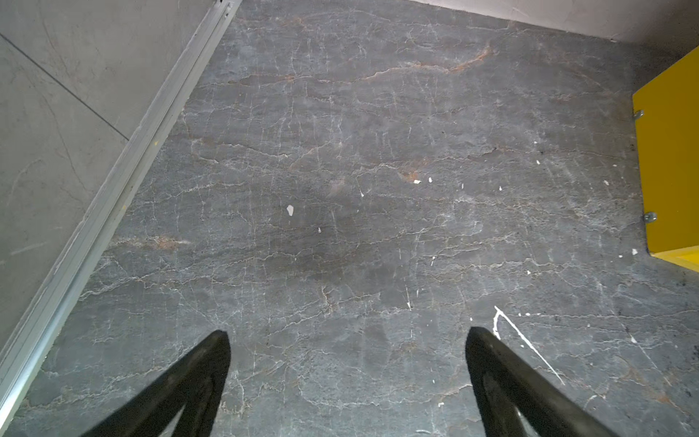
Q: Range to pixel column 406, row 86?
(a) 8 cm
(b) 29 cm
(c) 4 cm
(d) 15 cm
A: (b) 29 cm
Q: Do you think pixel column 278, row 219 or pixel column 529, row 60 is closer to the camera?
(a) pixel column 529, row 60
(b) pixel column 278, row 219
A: (b) pixel column 278, row 219
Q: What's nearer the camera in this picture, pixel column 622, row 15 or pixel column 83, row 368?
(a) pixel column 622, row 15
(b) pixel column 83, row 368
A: (b) pixel column 83, row 368
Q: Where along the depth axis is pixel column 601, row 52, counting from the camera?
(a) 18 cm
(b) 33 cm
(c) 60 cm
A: (b) 33 cm
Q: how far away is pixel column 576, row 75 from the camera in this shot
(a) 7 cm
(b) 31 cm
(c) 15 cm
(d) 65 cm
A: (b) 31 cm
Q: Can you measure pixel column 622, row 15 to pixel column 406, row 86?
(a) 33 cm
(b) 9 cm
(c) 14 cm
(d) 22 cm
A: (a) 33 cm
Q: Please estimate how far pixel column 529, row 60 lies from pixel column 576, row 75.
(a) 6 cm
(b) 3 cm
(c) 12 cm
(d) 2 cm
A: (a) 6 cm
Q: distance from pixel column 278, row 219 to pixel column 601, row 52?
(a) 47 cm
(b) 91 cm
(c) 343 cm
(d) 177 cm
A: (a) 47 cm
